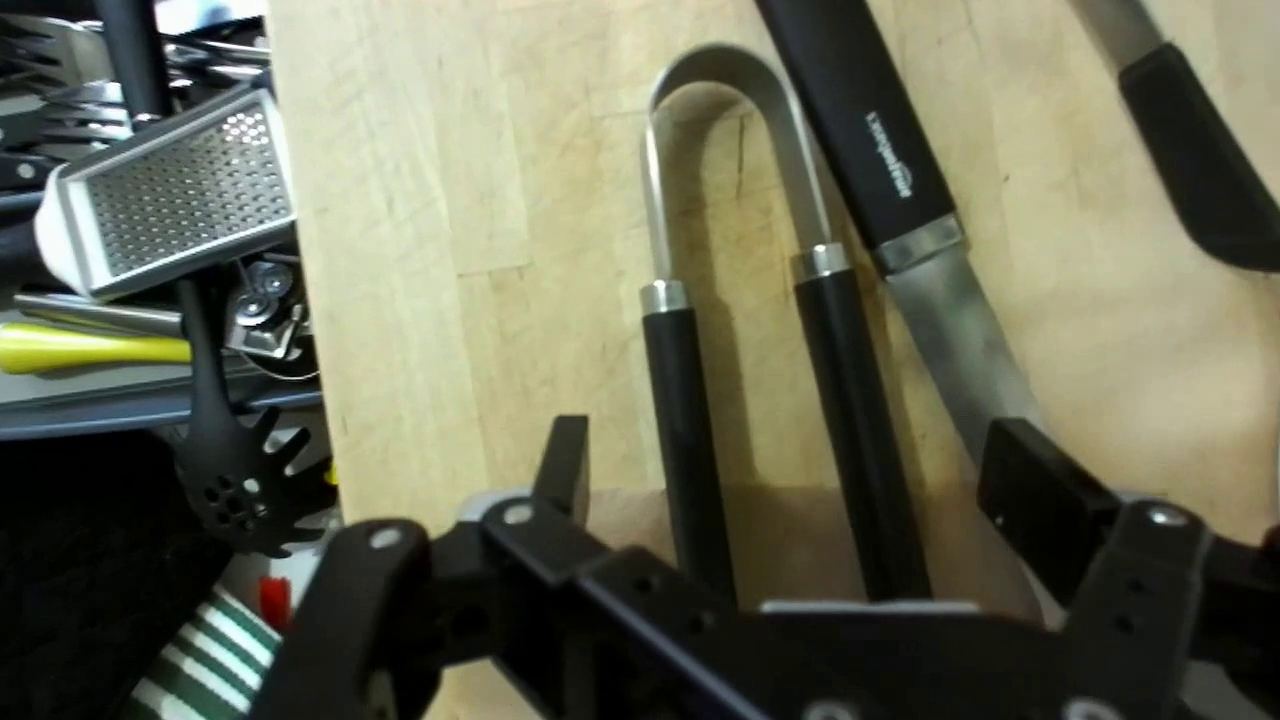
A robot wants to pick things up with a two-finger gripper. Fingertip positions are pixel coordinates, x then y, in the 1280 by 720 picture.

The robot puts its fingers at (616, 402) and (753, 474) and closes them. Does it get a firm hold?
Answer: Yes

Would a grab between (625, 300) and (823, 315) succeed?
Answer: No

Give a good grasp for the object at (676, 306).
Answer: [[619, 439], [747, 419]]

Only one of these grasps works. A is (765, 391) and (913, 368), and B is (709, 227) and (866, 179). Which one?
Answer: A

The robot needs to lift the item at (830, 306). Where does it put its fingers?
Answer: [[784, 436], [915, 403]]

